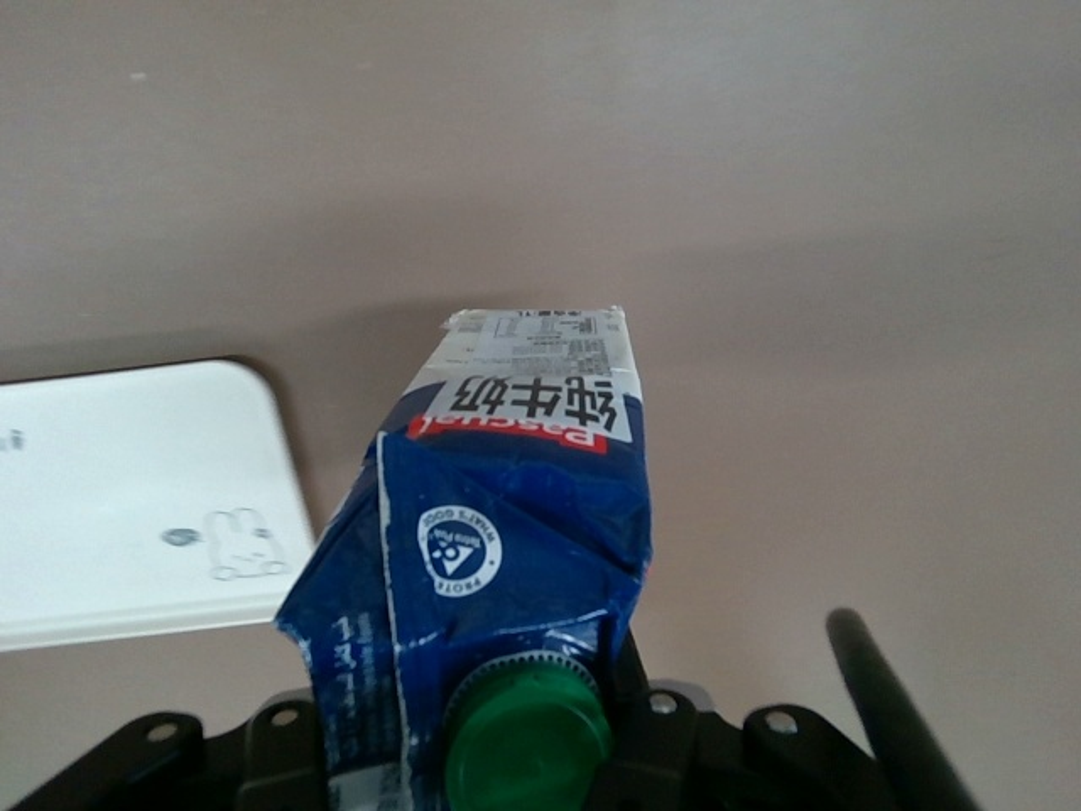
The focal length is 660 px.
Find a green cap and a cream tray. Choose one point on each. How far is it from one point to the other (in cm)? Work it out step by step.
Green cap: at (529, 734), depth ≈ 11.0 cm
Cream tray: at (102, 506), depth ≈ 49.1 cm
Offset in the image plane ≈ 33.3 cm
Depth offset = 49.1 - 11.0 = 38.1 cm
Total distance = √(offset in the image plane² + depth offset²) = √(33.3² + 38.1²) = 50.6 cm
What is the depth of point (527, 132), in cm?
40.5
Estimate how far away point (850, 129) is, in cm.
41.0
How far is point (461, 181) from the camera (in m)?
0.415
